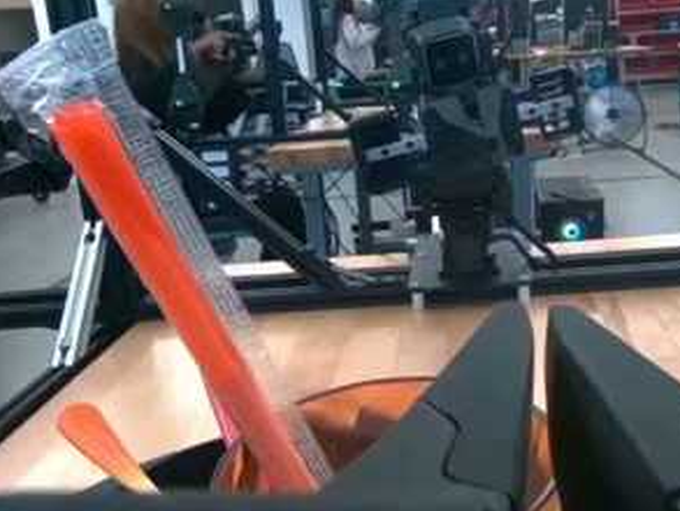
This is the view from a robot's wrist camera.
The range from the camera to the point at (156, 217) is 0.117 m.
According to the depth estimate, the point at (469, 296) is 0.782 m from the camera.
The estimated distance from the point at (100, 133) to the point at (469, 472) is 0.072 m.
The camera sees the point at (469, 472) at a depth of 0.060 m.
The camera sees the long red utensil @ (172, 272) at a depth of 0.123 m.
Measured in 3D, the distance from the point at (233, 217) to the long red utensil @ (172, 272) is 0.710 m.
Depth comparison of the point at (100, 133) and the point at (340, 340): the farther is the point at (340, 340).
